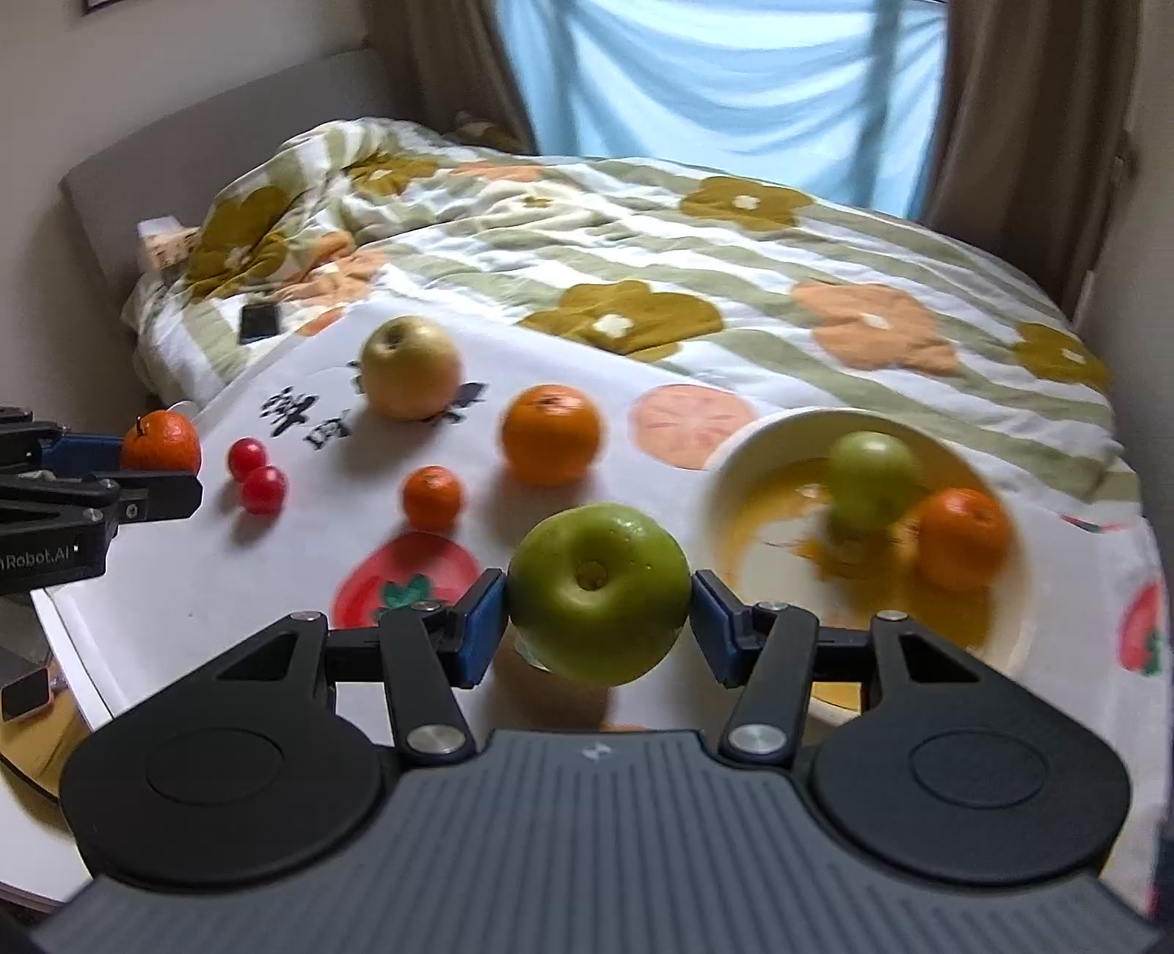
Input: I need the width of the orange fruit located at x=552, y=428. (Unit: m) Leave out the unit.
Output: 0.056
Input: I'm curious how wide the green apple located at x=596, y=584 is. (Unit: m) Leave out the unit.
Output: 0.044
Input: Compute the norm of the vector from the orange fruit located at x=552, y=428 to the flowered quilt located at x=780, y=296. (Unit: m) Leave out the unit.
Output: 0.636
Input: Which of the two, the orange fruit located at x=552, y=428 or the flowered quilt, is further from the camera?
Output: flowered quilt
Input: Guess how far the tangerine located at x=963, y=531 is from the lens. (Unit: m) Leave out the unit.
Output: 0.228
